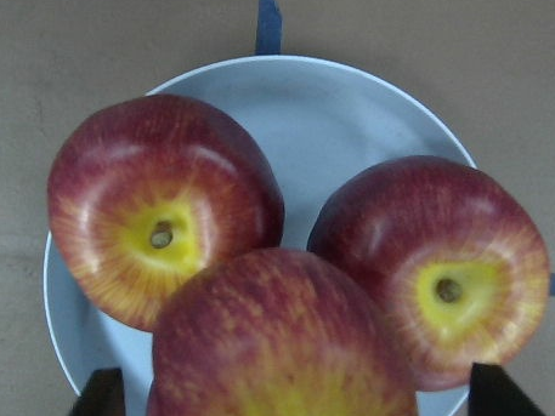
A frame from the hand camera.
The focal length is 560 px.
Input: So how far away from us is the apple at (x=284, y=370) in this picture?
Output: 11.9 cm
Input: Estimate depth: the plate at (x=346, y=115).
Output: 22.1 cm
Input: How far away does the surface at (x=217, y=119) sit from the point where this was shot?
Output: 17.5 cm
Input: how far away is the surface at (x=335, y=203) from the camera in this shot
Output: 19.7 cm
